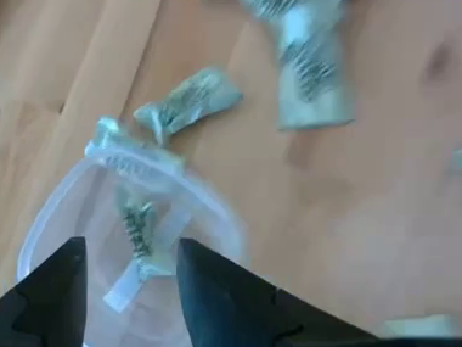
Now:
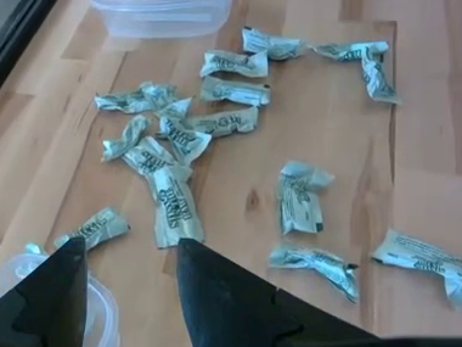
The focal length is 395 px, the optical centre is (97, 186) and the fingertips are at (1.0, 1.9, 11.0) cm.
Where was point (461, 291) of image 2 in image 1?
out of view
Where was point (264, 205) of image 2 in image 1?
[460, 69]
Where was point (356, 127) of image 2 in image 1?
out of view
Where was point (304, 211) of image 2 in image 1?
out of view
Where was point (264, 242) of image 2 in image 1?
[450, 128]
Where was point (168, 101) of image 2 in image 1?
out of view
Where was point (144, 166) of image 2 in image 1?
[265, 5]
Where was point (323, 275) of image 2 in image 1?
out of view
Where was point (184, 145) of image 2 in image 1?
out of view
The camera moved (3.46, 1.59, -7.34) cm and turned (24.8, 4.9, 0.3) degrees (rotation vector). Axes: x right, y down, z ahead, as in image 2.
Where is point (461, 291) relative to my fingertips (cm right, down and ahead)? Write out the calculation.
Match in image 1: out of view, so can't triangulate
Depth ≈ 20.7 cm
Right of the camera ≈ 19.3 cm
Down from the camera ≈ 5.6 cm
Offset = (right, down, depth) - fingertips = (19.3, 5.6, 20.7) - (1.0, 1.9, 11.0) = (18.3, 3.7, 9.7) cm
Between the fingers? no
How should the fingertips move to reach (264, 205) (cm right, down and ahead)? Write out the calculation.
Match in image 1: (460, 69)
Lens distortion: small
With the camera's turn undone = (460, 69) rotated by (-24.8, -4.9, -0.3) degrees = (393, 244)
Disparity in x = 393 - 264 = 129 px
Pixels from centre = 393 - 97 = 296 px
Depth = (focal length × move right - pixels from centre × move ahead) / disparity = (395 × 3.46 - 296 × (-7.34)) / 129 = (1366.7 - (-2172.64)) / 129 = 3539.34 / 129 = 27.4 cm
Right of the camera = (x - centre x) × depth / focal length = (264 - 97) × 27.4 / 395 = 11.6 cm
Down from the camera = (y - centre y) × depth / focal length = (205 - 186) × 27.4 / 395 = 1.3 cm
Offset = (right, down, depth) - fingertips = (11.6, 1.3, 27.4) - (1.0, 1.9, 11.0) = (10.6, -0.6, 16.4) cm
Between the fingers? no
